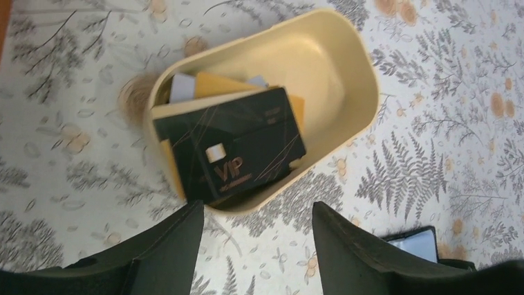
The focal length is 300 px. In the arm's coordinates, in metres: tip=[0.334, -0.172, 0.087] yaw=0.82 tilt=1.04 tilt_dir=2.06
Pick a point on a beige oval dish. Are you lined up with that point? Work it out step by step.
Beige oval dish: pixel (307, 55)
Going straight down, the gripper lands at: (224, 204)
Error right in the picture ≈ 0.087 m
Error up in the picture ≈ 0.130 m
Picture right, in the arm's axes = (cos(yaw), sin(yaw)) = (cos(0.82), sin(0.82)) = (0.682, 0.731)
Picture up, in the arm's axes = (-sin(yaw), cos(yaw)) = (-0.731, 0.682)
Move = error right × picture right + error up × picture up = 0.087 × (0.682, 0.731) + 0.130 × (-0.731, 0.682) = (-0.036, 0.152) m
Goal = tip + move = (0.334, -0.172) + (-0.036, 0.152) = (0.298, -0.020) m
Length of the move = √((-0.036)² + 0.152²) = 0.156 m
Lined up (within 0.02 m)? 0.156 ≥ 0.02, so no
